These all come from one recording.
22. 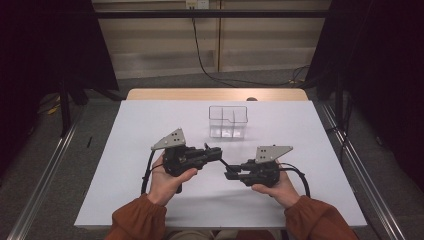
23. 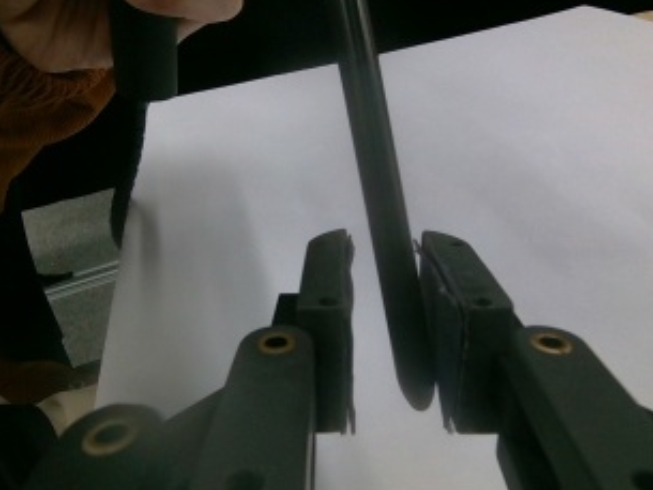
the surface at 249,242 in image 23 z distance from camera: 10.8 inches.
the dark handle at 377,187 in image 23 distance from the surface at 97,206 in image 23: 70.3 inches.
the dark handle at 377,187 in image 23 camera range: 3.4 inches.
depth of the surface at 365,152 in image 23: 3.4 inches.
